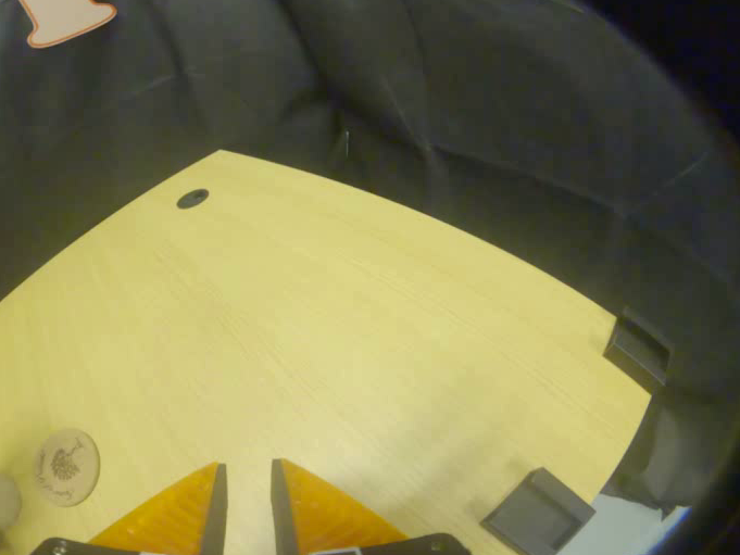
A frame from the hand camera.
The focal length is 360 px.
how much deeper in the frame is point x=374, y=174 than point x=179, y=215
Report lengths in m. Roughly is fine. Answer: 0.22 m.
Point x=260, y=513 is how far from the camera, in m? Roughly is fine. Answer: 0.18 m.
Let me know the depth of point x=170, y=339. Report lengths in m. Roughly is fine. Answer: 0.29 m.
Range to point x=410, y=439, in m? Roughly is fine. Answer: 0.21 m.
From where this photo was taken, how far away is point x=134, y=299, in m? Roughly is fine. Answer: 0.33 m.
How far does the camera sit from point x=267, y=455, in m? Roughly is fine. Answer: 0.21 m.
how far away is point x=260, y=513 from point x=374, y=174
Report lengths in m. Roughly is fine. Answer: 0.65 m.
